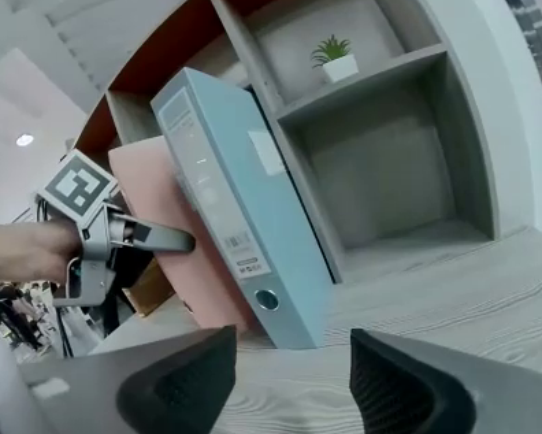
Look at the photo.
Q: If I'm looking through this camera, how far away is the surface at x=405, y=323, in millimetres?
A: about 177 mm
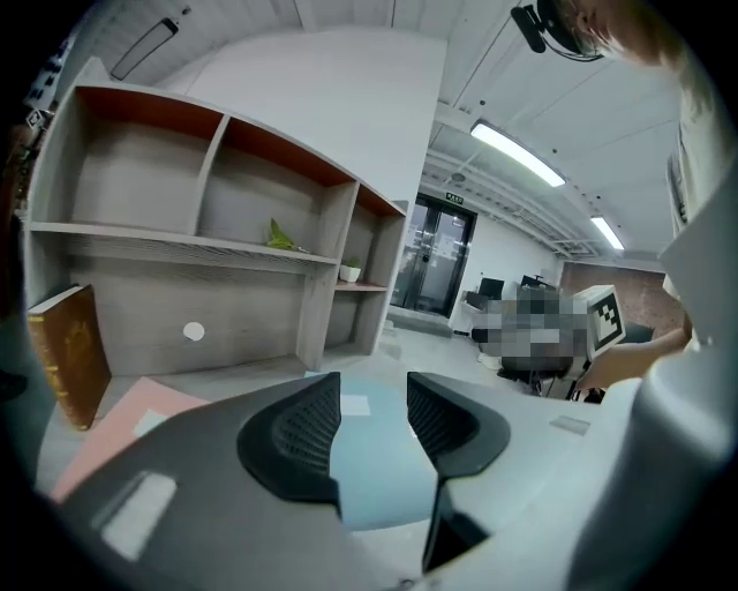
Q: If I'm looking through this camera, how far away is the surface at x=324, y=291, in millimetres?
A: about 448 mm
